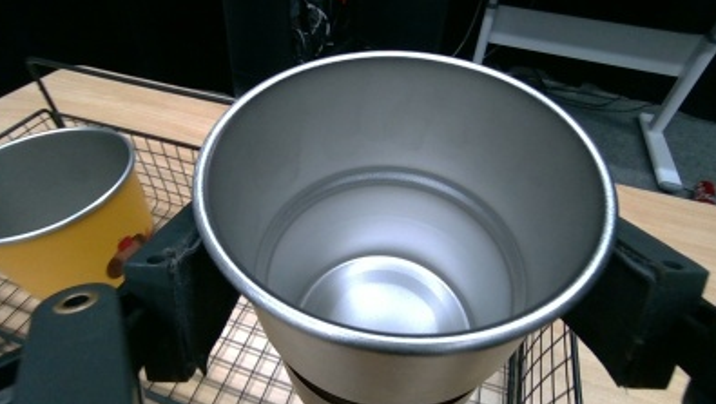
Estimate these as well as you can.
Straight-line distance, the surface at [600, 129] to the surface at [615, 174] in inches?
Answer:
11in or so.
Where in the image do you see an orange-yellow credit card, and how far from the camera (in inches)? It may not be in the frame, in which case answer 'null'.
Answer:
null
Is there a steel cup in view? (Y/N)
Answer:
Y
